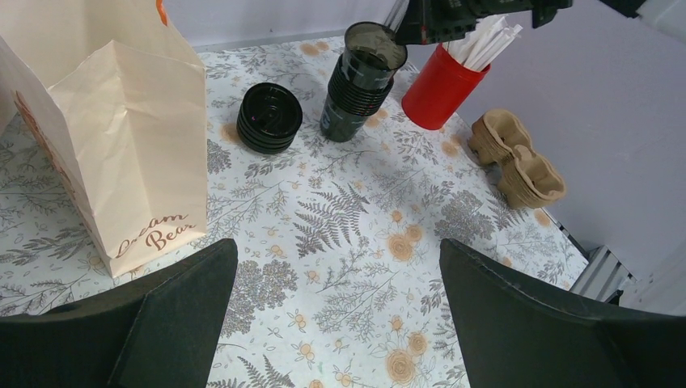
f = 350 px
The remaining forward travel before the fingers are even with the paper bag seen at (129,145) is 124 millimeters.
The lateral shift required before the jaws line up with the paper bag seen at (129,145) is 167 millimeters to the left.
